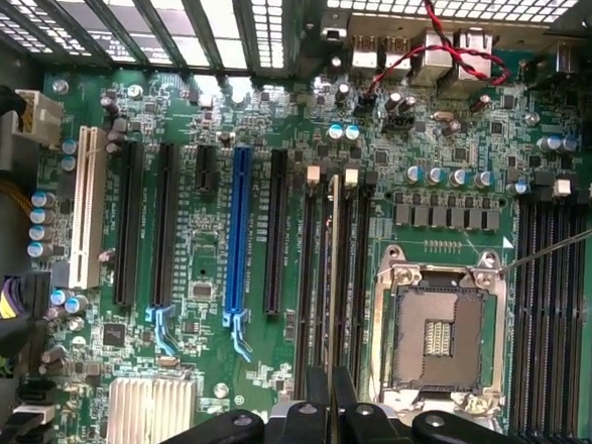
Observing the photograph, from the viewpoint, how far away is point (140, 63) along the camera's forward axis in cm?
22.0

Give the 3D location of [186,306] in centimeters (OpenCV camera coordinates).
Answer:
(-6.2, 4.7, 22.1)

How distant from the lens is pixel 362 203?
0.224 metres

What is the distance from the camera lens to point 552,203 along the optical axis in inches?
8.87

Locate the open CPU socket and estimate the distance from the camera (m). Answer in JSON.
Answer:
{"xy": [438, 332], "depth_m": 0.223}

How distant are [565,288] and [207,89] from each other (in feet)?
0.766

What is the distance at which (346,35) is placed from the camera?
0.204 meters

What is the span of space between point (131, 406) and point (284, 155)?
0.160 m

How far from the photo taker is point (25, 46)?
8.06 inches

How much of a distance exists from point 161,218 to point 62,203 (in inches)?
2.23

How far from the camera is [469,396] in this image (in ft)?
0.727

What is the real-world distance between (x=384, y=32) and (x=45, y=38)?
17.1cm

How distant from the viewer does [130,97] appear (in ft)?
0.738

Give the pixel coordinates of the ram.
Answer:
(333, 276)

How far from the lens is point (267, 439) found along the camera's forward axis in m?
0.100

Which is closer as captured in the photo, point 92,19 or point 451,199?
point 92,19

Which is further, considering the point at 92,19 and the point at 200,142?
the point at 200,142

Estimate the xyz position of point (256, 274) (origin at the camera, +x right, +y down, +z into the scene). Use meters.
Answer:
(-0.022, 0.030, 0.223)
